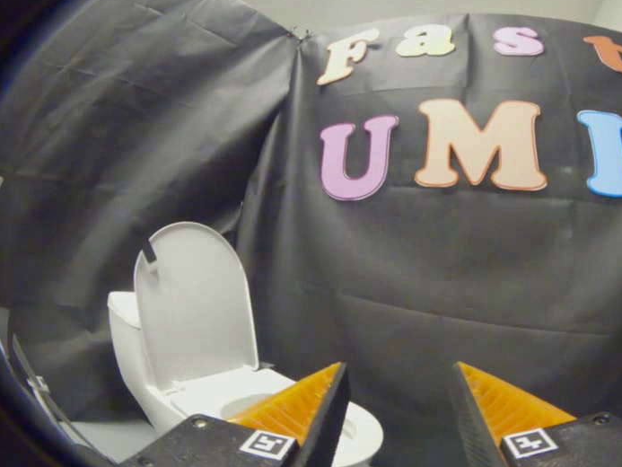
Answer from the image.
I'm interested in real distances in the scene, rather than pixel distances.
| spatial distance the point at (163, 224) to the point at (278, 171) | 18.0 inches |
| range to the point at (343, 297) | 29.1 inches |
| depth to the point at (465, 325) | 21.3 inches |
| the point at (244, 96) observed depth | 41.8 inches |
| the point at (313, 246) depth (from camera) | 32.9 inches |
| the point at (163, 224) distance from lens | 32.7 inches |
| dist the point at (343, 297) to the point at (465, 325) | 12.6 inches |
